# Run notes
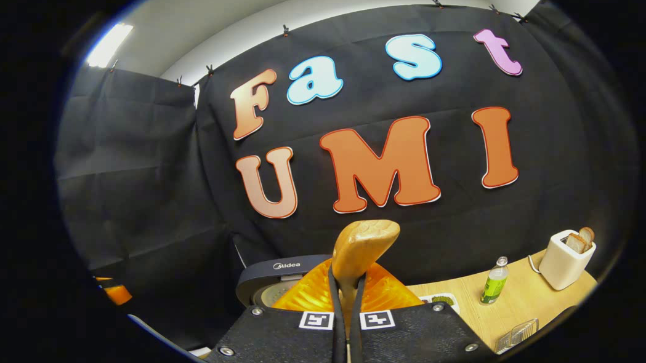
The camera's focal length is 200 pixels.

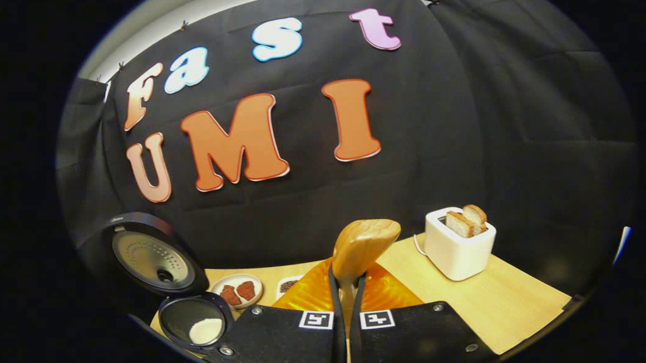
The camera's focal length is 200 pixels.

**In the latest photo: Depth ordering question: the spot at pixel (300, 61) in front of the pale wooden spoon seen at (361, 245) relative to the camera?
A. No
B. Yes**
A

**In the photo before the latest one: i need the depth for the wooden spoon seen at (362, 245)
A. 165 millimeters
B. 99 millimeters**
B

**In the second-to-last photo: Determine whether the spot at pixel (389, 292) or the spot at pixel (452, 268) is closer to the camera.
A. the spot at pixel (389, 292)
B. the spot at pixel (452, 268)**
A

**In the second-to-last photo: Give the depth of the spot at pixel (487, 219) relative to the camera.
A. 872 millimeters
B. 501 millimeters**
B

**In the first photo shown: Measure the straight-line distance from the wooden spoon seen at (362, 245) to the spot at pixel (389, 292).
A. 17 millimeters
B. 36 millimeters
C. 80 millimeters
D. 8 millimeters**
B

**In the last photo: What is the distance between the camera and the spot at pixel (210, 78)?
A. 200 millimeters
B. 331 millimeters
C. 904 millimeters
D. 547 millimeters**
D

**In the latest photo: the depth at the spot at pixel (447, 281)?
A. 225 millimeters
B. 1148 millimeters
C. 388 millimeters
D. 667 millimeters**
C

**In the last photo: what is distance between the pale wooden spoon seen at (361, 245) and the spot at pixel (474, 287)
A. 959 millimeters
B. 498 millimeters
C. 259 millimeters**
B

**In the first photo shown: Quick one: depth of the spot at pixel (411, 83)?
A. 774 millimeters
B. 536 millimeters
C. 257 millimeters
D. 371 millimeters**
B

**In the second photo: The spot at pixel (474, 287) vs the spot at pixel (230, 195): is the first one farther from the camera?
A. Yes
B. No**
B

